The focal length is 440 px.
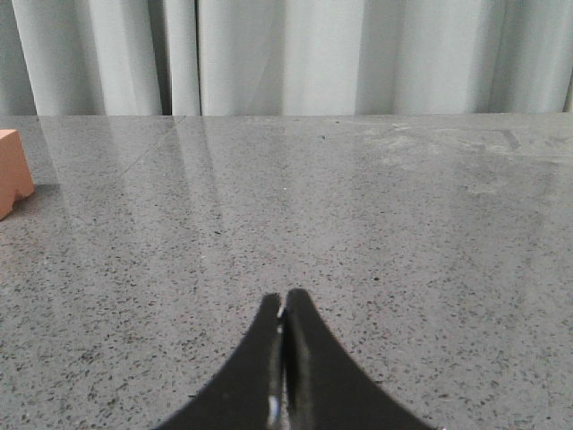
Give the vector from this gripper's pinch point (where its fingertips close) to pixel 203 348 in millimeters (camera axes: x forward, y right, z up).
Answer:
(109, -44, -42)

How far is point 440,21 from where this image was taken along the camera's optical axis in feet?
1.968

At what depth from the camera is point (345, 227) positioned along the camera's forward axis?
0.339 metres

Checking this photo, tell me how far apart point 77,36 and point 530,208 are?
0.645 m

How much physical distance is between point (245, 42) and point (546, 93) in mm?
430

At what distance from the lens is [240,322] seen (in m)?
0.243

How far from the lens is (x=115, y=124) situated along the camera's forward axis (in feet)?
2.048

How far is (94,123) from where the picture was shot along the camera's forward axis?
2.089 feet

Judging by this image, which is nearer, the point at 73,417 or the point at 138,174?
the point at 73,417

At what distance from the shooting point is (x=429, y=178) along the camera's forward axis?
0.424 metres

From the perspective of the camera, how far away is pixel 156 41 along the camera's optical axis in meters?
0.639

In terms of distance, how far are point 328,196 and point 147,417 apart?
0.244 m

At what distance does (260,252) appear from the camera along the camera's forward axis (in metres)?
0.309

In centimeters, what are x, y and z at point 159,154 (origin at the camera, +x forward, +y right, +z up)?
(50.6, -14.2, 5.7)

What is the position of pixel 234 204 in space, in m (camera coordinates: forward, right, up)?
(0.380, -0.043, 0.000)

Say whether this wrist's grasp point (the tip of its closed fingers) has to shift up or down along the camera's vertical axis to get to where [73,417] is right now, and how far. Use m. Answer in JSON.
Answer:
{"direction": "down", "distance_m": 0.059}

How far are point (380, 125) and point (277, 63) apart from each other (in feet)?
0.572

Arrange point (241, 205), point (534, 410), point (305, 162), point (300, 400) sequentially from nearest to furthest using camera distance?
point (300, 400) → point (534, 410) → point (241, 205) → point (305, 162)

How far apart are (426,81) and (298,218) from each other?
15.47 inches

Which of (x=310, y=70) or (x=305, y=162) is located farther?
(x=310, y=70)

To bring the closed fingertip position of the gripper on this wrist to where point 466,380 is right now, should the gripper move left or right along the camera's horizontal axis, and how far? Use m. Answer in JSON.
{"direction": "right", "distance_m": 0.081}

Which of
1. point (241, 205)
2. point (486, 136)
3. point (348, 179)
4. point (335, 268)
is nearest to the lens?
point (335, 268)

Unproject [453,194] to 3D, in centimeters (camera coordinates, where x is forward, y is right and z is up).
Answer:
(38.9, 14.9, 0.9)

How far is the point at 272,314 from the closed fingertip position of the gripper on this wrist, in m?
0.021

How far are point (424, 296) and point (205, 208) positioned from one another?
196mm

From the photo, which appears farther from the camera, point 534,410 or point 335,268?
point 335,268

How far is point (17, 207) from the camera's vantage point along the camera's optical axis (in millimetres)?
384
